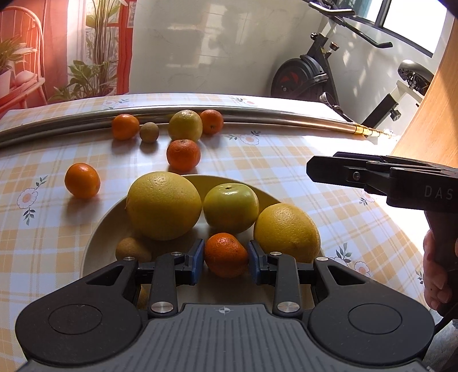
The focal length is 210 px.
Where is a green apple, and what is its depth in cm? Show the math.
Location: (231, 205)
Edge pixels: (203, 208), (259, 208)
Apparent size = 259 - 203 = 56 px
Actual size ~ 4.6 cm
Distance = focal length * actual size / apparent size = 210 * 4.6 / 56 = 17.2 cm
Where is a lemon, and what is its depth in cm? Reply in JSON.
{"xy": [283, 229], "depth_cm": 15.1}
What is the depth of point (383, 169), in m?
0.100
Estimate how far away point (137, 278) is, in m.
0.087
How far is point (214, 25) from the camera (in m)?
1.017
